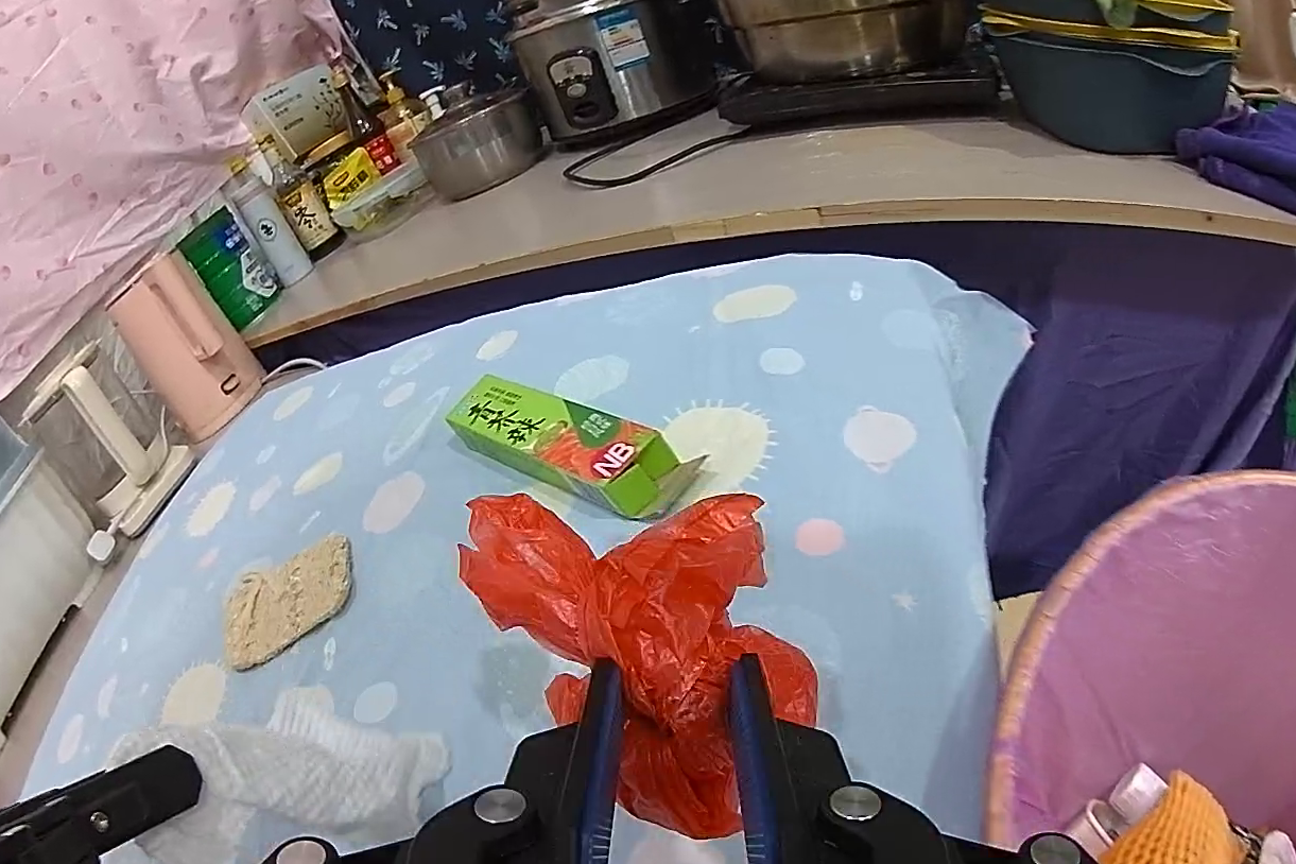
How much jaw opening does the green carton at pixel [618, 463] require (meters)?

About 0.044 m.

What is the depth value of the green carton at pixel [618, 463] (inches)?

I'd say 11.5 in.

